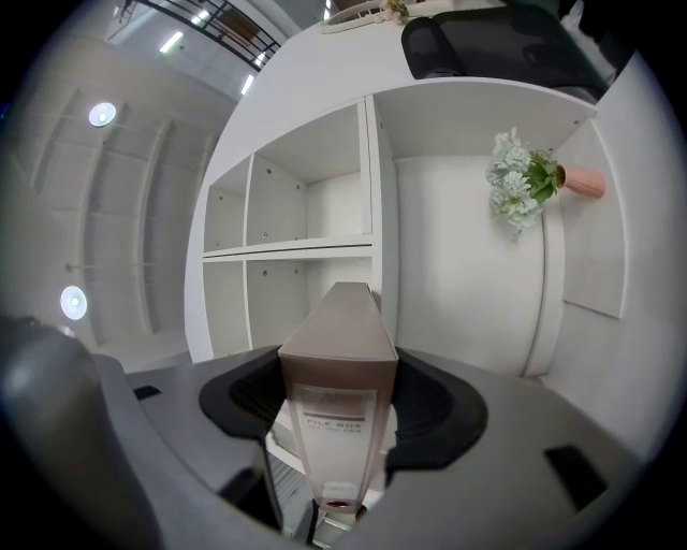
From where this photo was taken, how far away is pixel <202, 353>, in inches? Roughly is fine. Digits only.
50
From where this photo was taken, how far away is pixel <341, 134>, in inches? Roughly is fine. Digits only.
12
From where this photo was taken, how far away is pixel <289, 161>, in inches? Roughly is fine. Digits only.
16
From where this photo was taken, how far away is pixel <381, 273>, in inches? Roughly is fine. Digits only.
9
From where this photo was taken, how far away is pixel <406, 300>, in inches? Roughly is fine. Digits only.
18
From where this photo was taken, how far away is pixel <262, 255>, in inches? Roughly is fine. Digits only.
13
